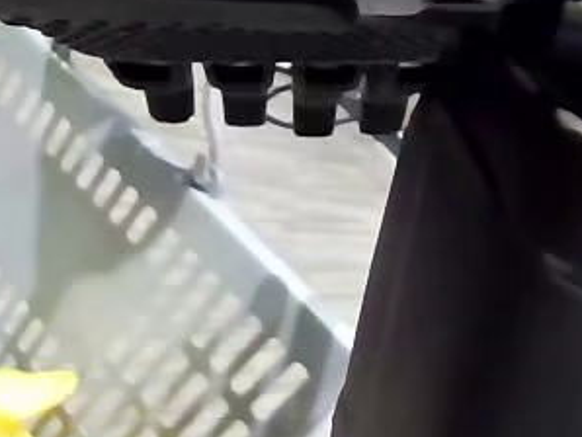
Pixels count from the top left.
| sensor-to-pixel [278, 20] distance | 63 millimetres |
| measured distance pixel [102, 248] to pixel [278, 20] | 250 millimetres |
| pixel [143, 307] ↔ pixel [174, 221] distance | 46 millimetres |
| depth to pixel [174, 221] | 270 millimetres |
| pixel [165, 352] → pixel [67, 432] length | 76 millimetres |
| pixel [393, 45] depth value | 70 millimetres |
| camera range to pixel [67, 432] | 307 millimetres |
